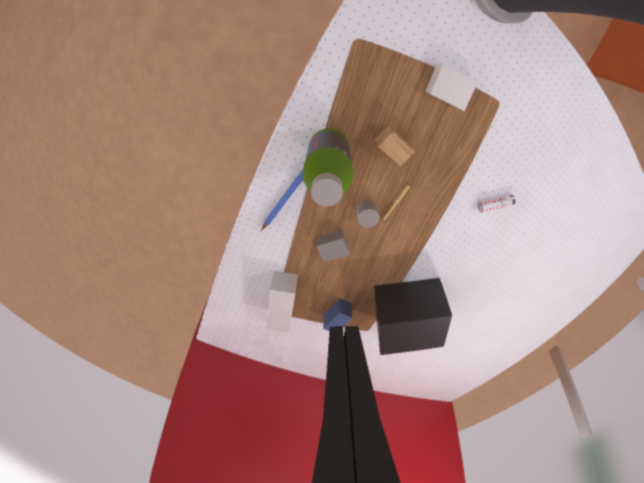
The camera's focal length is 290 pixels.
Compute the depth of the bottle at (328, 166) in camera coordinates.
about 28.1 centimeters
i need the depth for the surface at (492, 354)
about 71.3 centimeters
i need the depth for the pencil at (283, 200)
about 42.2 centimeters
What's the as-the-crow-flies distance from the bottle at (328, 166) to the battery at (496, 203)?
about 29.3 centimeters
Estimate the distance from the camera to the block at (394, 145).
about 34.0 centimeters
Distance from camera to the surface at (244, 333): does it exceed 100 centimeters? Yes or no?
no
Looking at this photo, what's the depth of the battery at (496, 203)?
about 39.8 centimeters
